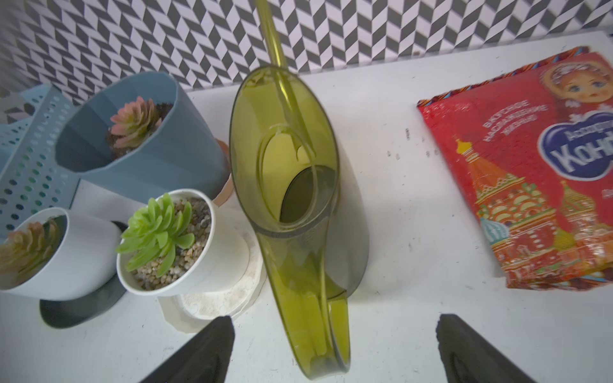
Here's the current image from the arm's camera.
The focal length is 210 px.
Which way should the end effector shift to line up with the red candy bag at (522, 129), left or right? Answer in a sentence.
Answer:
To reach the red candy bag at (522, 129), the hand has to go right.
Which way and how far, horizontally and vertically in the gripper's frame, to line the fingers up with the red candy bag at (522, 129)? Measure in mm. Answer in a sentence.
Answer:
The sideways and vertical offset from the gripper's axis to the red candy bag at (522, 129) is 211mm right and 48mm up.
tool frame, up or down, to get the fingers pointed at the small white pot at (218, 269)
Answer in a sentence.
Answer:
To aim directly at the small white pot at (218, 269), the end effector must shift, in its own frame, down.
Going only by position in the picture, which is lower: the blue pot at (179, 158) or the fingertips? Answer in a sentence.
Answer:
The fingertips are lower in the picture.
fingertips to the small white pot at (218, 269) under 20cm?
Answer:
yes
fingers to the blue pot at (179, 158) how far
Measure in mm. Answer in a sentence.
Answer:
The gap from the gripper tips to the blue pot at (179, 158) is around 226mm.
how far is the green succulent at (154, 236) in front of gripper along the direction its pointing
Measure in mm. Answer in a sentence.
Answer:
The along-axis distance from the fingertips to the green succulent at (154, 236) works out to 82mm.
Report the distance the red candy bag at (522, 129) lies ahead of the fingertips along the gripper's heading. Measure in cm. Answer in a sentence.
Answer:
Along the tool axis, the red candy bag at (522, 129) sits beyond the tool tip by 17.9cm.
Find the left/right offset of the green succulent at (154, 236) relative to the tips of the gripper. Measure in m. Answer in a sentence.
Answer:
The lateral move that lines the hand up with the green succulent at (154, 236) is 0.143m left.
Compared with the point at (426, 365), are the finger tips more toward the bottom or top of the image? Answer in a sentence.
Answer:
The finger tips are closer to the top edge than the point at (426, 365).
